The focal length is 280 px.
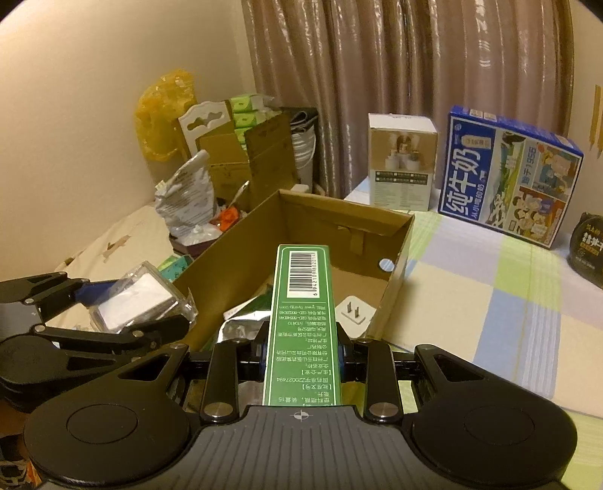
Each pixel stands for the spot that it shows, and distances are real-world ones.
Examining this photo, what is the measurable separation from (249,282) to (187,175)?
0.750 metres

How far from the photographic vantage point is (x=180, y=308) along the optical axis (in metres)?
0.178

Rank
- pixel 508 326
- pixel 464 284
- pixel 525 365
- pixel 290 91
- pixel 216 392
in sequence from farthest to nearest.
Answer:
pixel 290 91 → pixel 464 284 → pixel 508 326 → pixel 525 365 → pixel 216 392

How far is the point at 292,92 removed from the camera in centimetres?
156.0

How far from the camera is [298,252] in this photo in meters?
0.141

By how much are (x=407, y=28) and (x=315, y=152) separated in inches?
35.70

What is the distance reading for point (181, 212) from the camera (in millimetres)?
1030

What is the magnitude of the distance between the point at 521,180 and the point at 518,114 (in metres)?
0.962

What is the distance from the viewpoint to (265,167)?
3.846 feet

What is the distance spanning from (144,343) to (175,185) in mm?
971

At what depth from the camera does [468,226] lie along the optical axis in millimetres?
514

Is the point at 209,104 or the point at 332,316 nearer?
the point at 332,316

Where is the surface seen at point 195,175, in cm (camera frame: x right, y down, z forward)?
(-40.3, -33.0, 100.4)

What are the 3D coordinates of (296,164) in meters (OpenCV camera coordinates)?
(-0.022, -0.513, 1.456)

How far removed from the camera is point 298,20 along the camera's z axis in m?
1.174

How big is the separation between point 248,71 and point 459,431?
2044 mm

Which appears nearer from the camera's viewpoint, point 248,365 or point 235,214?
point 248,365

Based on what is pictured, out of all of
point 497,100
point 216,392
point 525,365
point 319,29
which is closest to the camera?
point 216,392

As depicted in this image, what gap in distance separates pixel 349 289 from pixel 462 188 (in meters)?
0.317

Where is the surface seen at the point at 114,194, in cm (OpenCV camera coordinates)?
(-100.7, -35.9, 126.0)

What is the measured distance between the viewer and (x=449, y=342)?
0.337 meters

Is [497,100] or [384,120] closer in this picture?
[384,120]

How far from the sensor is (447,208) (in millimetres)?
536
